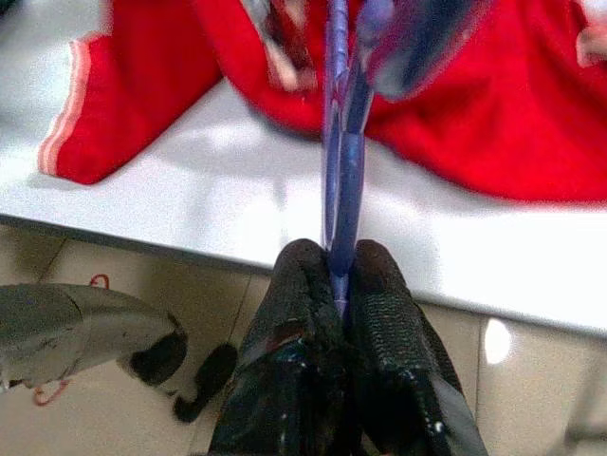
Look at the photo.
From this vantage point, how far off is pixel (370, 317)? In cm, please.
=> 7
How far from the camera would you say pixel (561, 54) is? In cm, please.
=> 21
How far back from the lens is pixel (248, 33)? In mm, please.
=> 202
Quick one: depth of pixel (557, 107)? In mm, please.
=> 204
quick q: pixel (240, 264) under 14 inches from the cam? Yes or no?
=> yes
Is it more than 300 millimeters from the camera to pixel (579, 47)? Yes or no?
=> no
